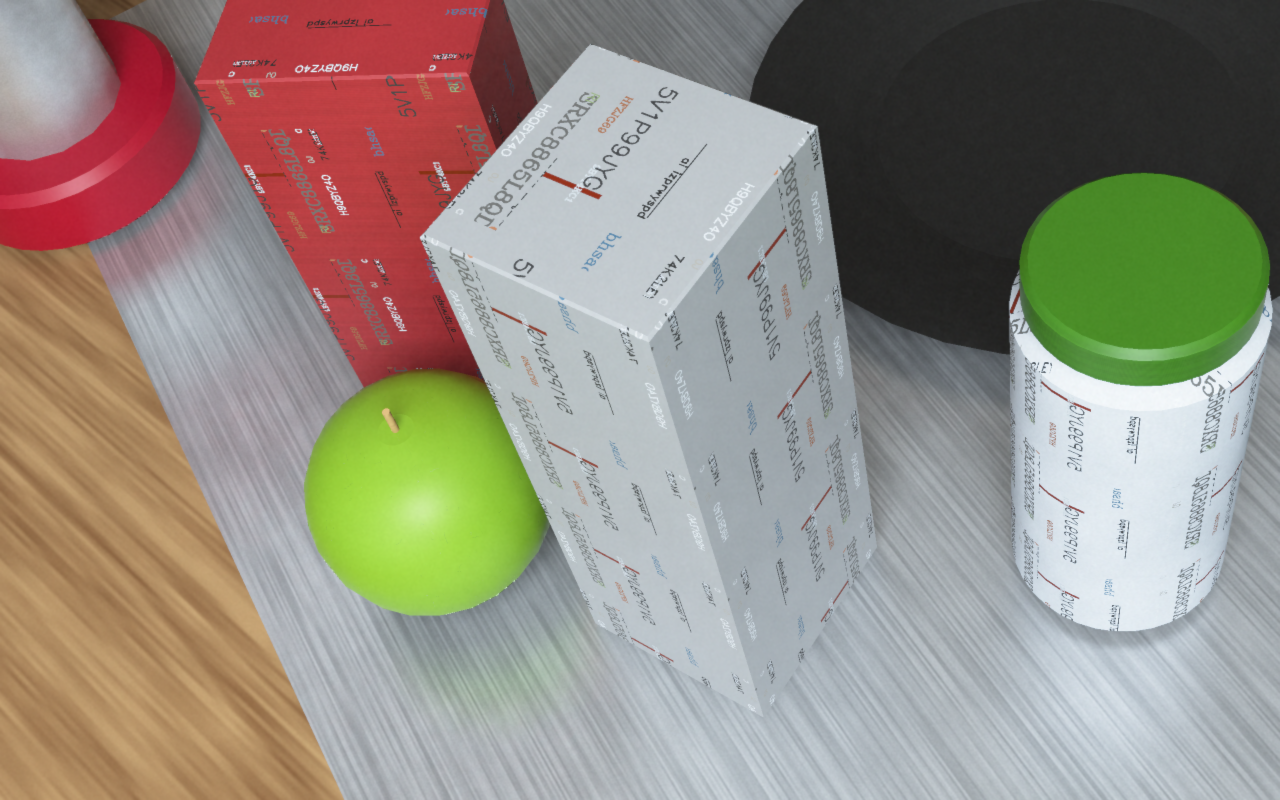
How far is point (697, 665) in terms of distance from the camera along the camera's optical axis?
0.529 metres

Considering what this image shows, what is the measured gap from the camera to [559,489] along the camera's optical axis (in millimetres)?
477

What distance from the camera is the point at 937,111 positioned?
0.657m

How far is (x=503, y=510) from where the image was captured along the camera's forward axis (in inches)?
20.77

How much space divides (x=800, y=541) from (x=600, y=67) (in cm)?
15.8

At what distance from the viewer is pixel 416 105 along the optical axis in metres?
0.481

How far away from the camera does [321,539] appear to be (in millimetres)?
537

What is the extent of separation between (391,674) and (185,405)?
6.07 inches

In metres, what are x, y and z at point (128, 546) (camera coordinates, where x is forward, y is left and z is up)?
(0.616, 0.189, -0.054)

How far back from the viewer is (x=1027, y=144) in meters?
0.639

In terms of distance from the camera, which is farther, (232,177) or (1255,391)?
(232,177)

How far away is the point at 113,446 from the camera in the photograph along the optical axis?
644 millimetres

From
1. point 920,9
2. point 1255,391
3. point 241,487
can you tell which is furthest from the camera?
point 920,9

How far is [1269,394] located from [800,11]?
0.812 ft

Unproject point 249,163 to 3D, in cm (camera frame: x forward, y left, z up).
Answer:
(51.4, 12.0, 7.3)

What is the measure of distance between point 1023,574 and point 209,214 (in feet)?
1.229

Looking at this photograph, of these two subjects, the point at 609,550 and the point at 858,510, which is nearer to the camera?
the point at 609,550

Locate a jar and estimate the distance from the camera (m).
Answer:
[1133, 394], 0.419 m
